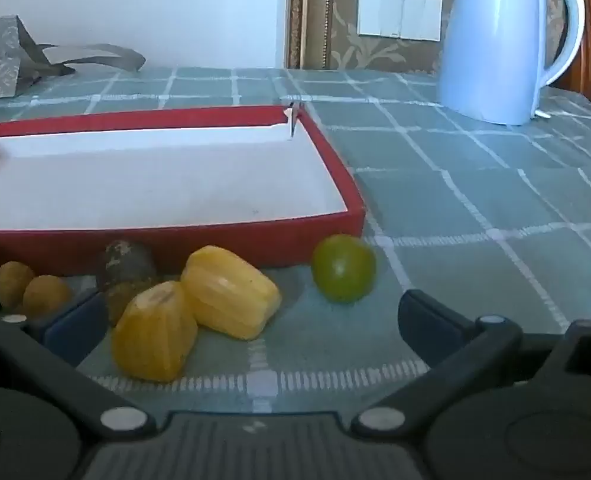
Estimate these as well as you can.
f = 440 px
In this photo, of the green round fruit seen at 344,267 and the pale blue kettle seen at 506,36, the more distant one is the pale blue kettle.
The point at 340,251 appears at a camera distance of 22.7 cm.
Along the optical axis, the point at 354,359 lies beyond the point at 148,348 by 3.5 cm.
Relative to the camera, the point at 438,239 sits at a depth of 29.7 cm.
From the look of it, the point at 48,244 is 21.3 cm from the camera.
